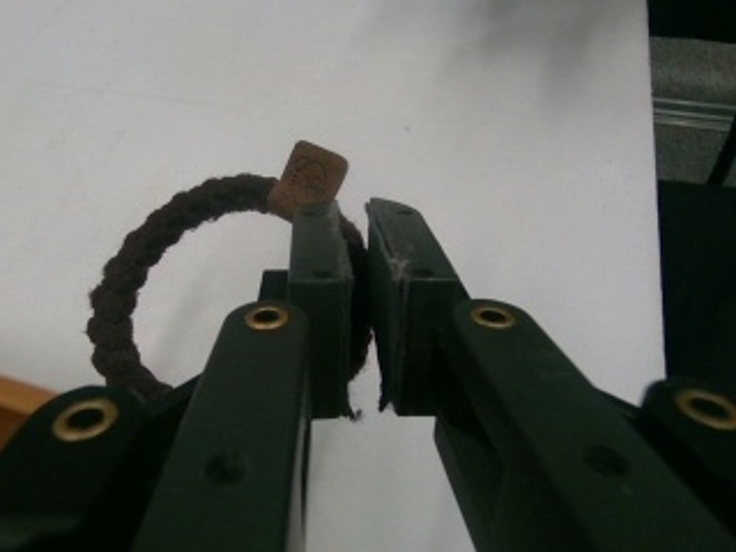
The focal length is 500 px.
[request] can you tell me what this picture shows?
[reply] a dark gripper has its two jaws around one side of a dark brown braided ring with a brown tag, over a white surface.
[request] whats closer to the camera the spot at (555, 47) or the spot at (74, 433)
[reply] That would be the spot at (74, 433).
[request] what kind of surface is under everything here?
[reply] a plain white tabletop
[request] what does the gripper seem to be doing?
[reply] gripping a braided rope ring
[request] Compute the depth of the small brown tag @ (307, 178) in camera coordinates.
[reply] 109 mm, roughly.
